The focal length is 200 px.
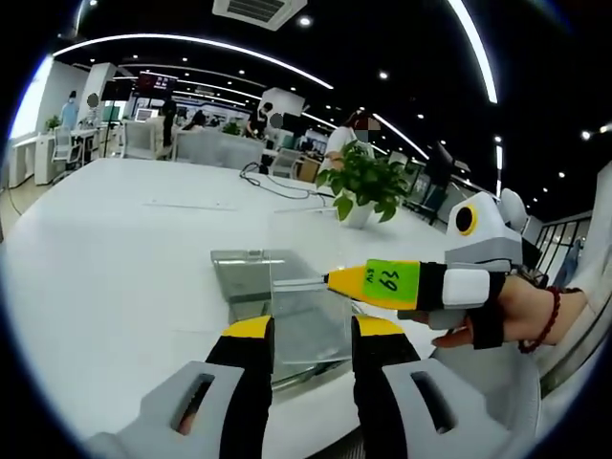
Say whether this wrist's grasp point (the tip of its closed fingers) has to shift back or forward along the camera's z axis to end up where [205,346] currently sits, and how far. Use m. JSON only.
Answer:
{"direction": "forward", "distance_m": 0.063}

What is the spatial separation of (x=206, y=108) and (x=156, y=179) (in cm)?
588.4

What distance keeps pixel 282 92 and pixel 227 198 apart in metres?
5.358

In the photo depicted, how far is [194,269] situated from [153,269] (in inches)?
2.88

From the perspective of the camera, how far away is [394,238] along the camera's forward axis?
83.4 cm

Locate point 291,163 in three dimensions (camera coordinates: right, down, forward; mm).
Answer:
(-318, -1038, 3110)

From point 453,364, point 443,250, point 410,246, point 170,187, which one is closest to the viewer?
point 453,364

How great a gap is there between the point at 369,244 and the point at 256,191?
0.485 metres

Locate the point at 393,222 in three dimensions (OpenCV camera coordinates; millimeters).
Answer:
(506, -40, 1167)

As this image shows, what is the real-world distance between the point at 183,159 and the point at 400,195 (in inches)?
70.23

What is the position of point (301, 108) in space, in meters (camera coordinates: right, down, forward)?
(-0.255, -3.279, 4.807)

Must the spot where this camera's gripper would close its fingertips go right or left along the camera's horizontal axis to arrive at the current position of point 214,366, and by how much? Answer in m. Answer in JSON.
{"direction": "left", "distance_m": 0.038}

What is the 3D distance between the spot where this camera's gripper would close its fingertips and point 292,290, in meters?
0.031

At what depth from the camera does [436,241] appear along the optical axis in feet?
3.712

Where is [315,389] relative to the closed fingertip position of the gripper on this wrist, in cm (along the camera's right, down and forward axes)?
(0.1, 12.4, 6.0)

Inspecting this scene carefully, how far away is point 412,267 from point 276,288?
9.1cm

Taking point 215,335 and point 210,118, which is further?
point 210,118

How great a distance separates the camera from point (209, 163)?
103.0 centimetres

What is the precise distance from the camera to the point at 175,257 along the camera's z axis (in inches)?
11.41

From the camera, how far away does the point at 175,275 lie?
10.03 inches

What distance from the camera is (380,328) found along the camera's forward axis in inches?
3.35

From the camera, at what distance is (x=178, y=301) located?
0.714 feet

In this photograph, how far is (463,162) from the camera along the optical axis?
4448 mm

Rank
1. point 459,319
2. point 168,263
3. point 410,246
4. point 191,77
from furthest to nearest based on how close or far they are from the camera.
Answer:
point 191,77 > point 410,246 > point 168,263 > point 459,319

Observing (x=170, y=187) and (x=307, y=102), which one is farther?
(x=307, y=102)

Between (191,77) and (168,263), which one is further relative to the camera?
(191,77)

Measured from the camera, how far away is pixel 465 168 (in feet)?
14.464
